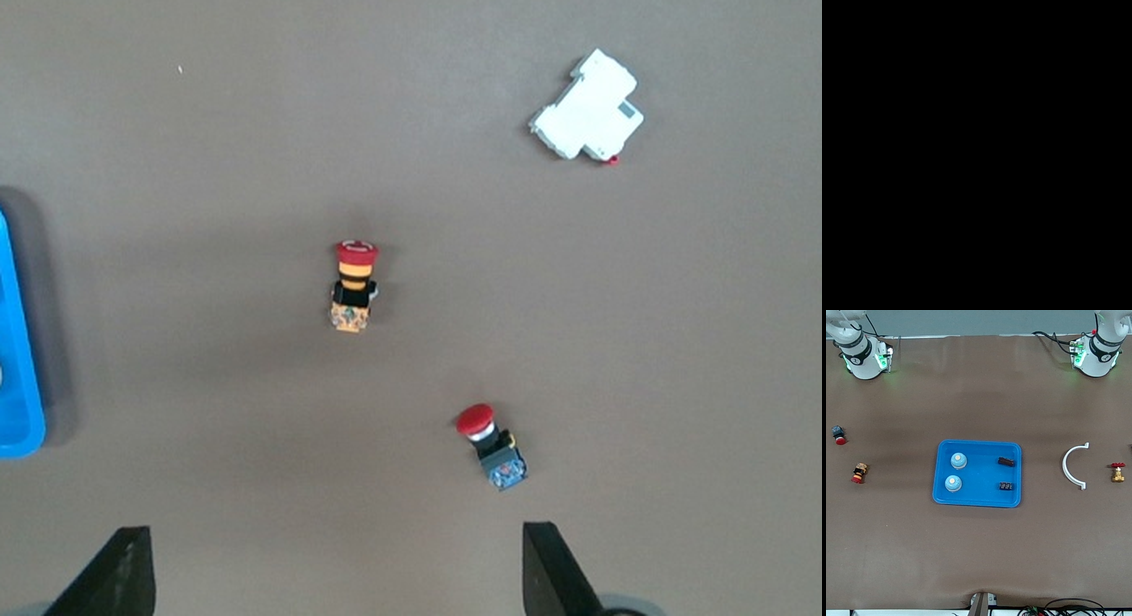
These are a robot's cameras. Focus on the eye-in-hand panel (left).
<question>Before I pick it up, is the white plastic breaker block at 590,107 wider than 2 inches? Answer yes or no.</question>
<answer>Yes.</answer>
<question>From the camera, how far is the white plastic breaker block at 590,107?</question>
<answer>502 millimetres.</answer>
